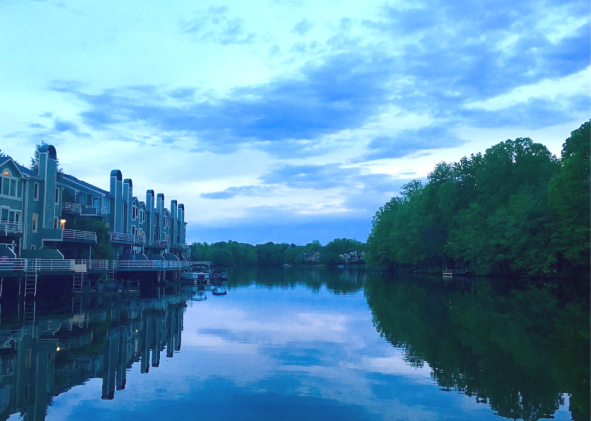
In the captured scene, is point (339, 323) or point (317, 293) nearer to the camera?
point (339, 323)

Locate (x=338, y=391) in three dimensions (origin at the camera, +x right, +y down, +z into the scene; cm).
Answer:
(144, 605, 1805)

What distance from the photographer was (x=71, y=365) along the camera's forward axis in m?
21.3

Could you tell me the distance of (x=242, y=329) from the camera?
3244 cm

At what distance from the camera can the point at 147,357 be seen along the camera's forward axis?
2348cm

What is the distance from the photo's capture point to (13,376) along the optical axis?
757 inches

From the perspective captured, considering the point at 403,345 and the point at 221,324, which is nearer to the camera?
the point at 403,345

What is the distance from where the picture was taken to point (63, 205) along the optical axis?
55.7 metres

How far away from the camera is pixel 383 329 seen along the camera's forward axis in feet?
104

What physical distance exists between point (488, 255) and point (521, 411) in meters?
66.6

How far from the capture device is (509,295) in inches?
2069

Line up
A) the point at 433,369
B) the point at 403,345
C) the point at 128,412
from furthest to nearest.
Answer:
the point at 403,345 → the point at 433,369 → the point at 128,412

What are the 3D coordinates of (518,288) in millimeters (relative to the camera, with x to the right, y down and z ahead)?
(25881, 9011, 62531)

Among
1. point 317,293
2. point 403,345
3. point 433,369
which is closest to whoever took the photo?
point 433,369

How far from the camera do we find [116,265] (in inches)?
2334

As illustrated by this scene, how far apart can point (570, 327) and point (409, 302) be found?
61.5 ft

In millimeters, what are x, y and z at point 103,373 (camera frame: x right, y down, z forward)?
(-7283, 6174, 20469)

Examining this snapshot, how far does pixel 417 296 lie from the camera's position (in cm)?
5341

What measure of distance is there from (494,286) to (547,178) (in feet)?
66.1

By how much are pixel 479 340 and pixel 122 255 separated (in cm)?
5212

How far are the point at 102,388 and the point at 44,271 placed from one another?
28084mm

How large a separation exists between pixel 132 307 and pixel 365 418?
31.7m
